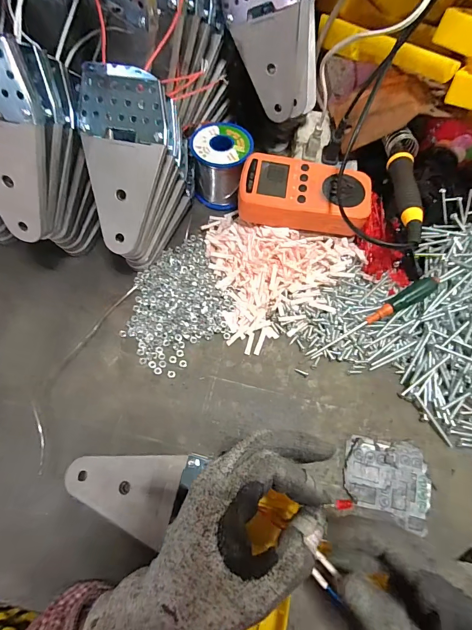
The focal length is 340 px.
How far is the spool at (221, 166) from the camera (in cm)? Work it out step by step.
Edge pixels: (221, 122), (221, 211)
Actual size ≈ 10.0 cm
Apparent size = 211 - 122 = 89 px
Depth = focal length * actual size / apparent size = 340 * 10.0 / 89 = 38.2 cm
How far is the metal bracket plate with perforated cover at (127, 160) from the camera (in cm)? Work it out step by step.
Edge pixels: (122, 65), (122, 257)
Actual size ≈ 16.1 cm
Apparent size = 257 - 65 = 192 px
Depth = focal length * actual size / apparent size = 340 * 16.1 / 192 = 28.5 cm
